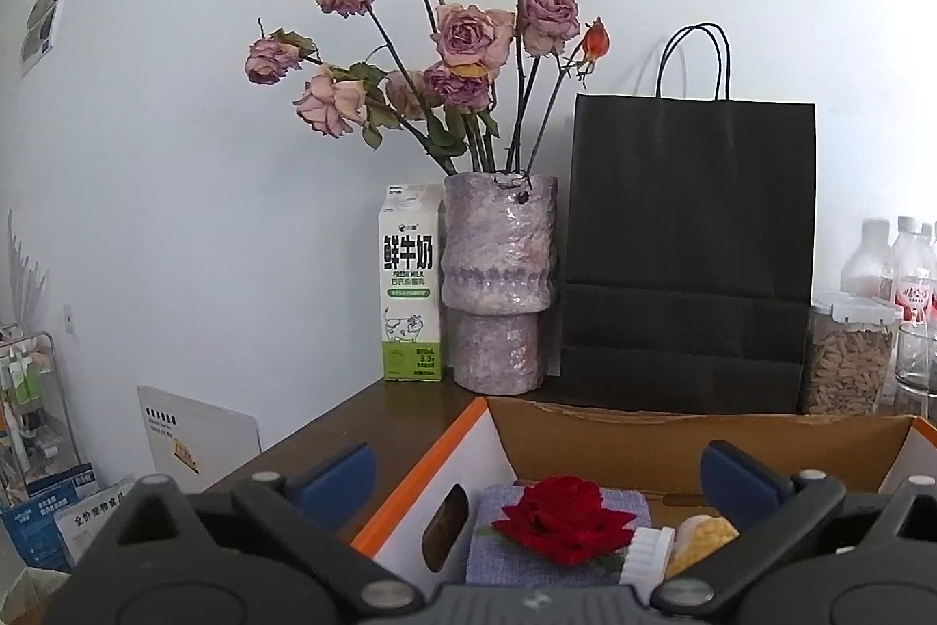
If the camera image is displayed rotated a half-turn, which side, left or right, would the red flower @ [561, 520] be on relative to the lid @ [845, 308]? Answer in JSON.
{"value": "right"}

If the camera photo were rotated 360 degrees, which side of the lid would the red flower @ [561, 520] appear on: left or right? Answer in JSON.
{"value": "left"}

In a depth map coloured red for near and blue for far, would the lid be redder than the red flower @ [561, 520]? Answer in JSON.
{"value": "no"}

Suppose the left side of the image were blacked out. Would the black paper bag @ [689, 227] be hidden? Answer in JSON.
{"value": "no"}

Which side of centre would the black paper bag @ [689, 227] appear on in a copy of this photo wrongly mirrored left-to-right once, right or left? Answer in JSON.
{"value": "left"}

